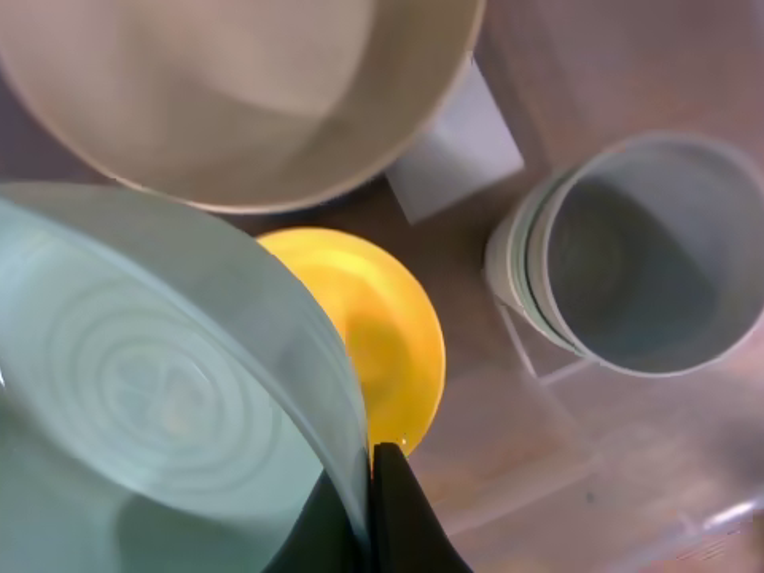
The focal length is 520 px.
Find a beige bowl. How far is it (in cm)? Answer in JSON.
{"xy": [214, 80], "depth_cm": 26.0}
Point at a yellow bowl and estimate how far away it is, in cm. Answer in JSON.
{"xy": [395, 344], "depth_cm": 24.8}
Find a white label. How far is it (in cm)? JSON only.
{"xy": [459, 152], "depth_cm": 28.6}
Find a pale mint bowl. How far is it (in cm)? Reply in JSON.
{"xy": [101, 397], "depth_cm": 12.6}
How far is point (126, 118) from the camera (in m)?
0.24
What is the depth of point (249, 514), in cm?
12.9
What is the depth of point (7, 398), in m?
0.13
